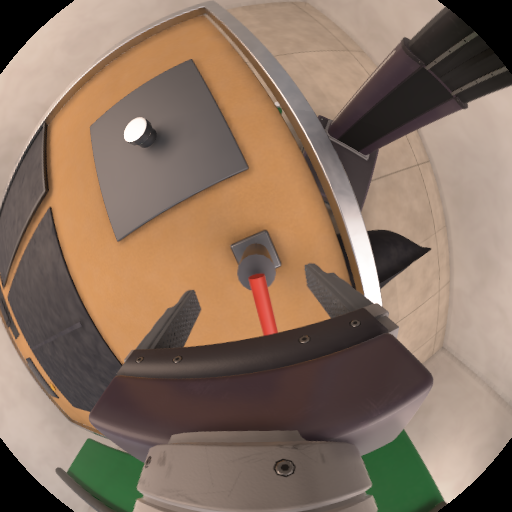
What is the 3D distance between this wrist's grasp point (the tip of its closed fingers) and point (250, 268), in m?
0.04

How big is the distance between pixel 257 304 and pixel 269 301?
0.53 inches

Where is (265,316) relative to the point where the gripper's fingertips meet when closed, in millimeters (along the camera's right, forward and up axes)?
(16, 18, -34)

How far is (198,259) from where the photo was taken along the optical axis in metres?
0.33

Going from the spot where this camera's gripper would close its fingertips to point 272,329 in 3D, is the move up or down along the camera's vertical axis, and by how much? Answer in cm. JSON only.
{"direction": "down", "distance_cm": 5.2}

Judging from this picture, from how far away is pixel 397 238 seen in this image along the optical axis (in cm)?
67.5

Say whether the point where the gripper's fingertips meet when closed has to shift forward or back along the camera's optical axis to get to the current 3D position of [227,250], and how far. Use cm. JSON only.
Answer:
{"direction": "forward", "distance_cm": 14.3}

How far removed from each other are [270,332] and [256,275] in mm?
69

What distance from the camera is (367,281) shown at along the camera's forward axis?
0.30 meters

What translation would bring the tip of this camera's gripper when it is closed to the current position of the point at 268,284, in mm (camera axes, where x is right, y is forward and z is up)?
(19, 33, -1)

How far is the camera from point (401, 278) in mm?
1177

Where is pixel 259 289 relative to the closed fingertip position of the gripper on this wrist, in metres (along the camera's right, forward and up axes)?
(0.009, 0.012, -0.003)

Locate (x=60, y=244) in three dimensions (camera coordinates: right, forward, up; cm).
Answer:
(-54.0, 32.1, 3.2)

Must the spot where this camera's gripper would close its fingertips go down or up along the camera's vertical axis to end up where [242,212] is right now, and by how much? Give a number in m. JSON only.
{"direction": "up", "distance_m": 0.106}

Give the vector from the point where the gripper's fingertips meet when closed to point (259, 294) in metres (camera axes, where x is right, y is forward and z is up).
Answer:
(0.009, 0.013, -0.008)

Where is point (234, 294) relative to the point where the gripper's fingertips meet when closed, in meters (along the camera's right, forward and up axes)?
(-0.034, 0.158, -0.038)

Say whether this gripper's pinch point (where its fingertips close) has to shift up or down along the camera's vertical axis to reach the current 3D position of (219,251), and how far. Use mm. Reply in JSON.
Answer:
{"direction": "up", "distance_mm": 40}

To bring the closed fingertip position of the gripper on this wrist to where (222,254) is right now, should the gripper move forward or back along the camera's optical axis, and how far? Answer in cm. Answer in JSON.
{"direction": "forward", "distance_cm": 14.4}

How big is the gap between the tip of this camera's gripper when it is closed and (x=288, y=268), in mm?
162
